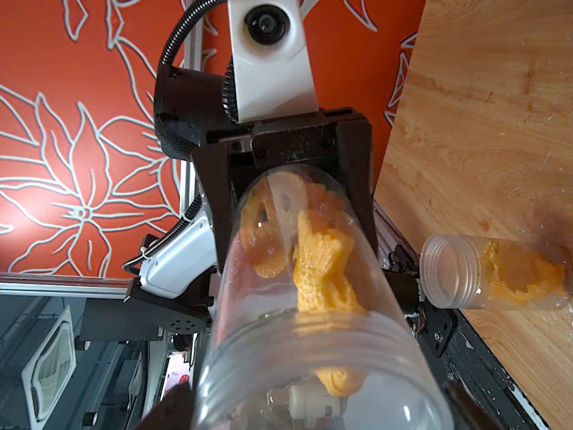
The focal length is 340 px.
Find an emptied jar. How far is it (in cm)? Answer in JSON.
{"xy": [490, 273], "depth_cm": 30.2}
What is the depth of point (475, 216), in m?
0.455
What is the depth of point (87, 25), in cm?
59.0
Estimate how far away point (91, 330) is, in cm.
88.9
